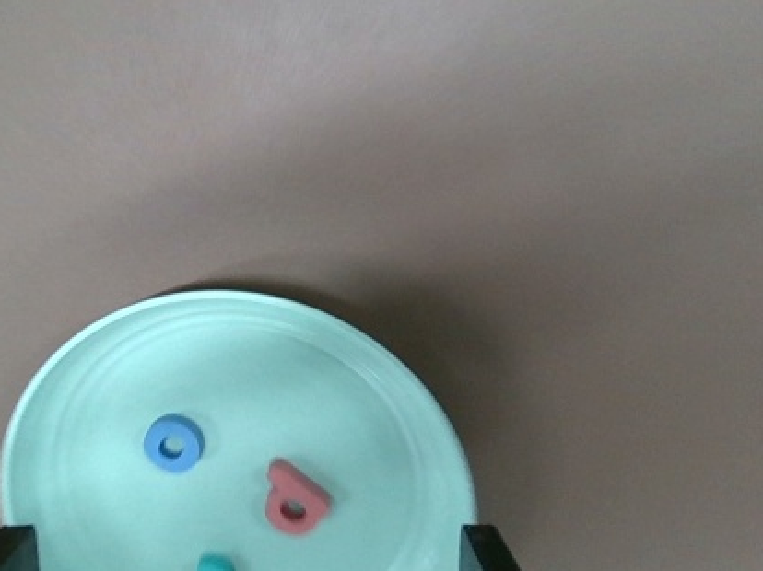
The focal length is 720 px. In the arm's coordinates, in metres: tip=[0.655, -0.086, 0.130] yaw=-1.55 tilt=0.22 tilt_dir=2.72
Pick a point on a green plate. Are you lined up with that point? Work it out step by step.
Green plate: pixel (347, 384)
Where the gripper would land: (300, 338)
Error right in the image: about 0.019 m
Error up in the image: about -0.021 m
Image right, in the arm's axes = (cos(yaw), sin(yaw)) = (cos(-1.55), sin(-1.55)) = (0.021, -1.000)
Image up, in the arm's axes = (-sin(yaw), cos(yaw)) = (1.000, 0.021)
Move = error right * image right + error up * image up = 0.019 * (0.021, -1.000) + (-0.021) * (1.000, 0.021) = (-0.021, -0.019) m
Target = tip + move = (0.655, -0.086) + (-0.021, -0.019) = (0.634, -0.105) m
Distance to move = sqrt((-0.021)^2 + (-0.019)^2) = 0.028 m
Lined up (within 0.02 m)? 0.028 >= 0.02, so no
